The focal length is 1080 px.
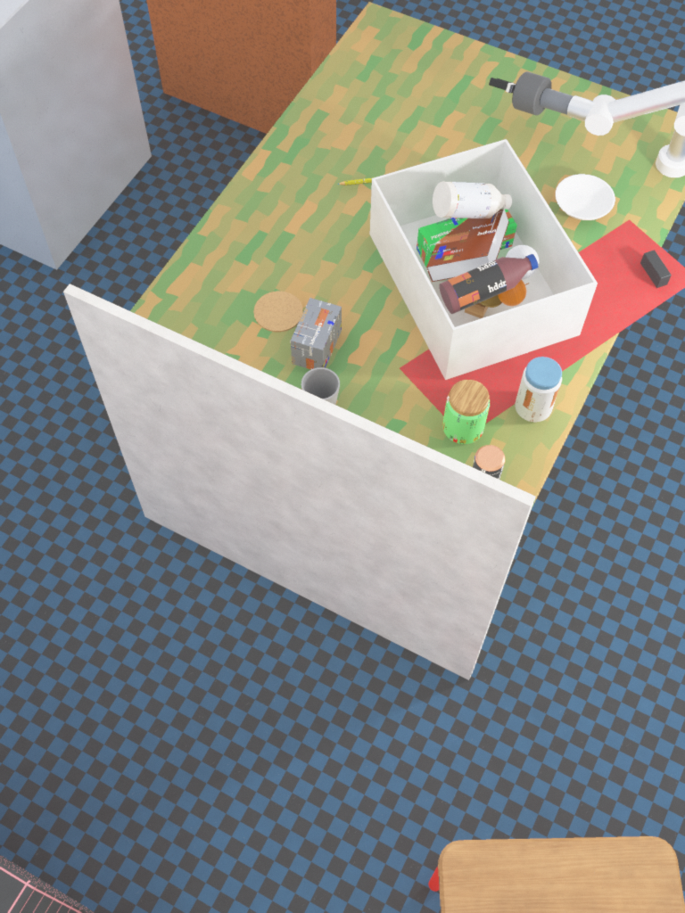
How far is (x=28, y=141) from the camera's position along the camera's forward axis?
9.249ft

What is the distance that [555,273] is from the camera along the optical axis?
7.231 ft

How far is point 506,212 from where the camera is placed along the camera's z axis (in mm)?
2262

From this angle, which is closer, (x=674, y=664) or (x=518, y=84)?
(x=518, y=84)

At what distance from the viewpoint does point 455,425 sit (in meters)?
2.021

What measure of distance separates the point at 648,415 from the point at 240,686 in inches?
52.52

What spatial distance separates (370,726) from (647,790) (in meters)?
0.655

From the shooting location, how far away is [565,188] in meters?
2.371

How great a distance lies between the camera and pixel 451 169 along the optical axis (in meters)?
2.239

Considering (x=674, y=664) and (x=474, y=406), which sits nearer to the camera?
(x=474, y=406)

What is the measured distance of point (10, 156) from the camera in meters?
2.810

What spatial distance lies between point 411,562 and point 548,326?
0.546 metres

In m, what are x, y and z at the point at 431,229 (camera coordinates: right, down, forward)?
(0.184, -0.471, 2.238)

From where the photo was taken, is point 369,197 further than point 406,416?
Yes

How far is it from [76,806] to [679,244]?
2.317 metres

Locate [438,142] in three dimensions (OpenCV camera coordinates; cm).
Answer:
(21.9, -71.7, 245.6)

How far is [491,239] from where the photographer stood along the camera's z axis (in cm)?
214.2
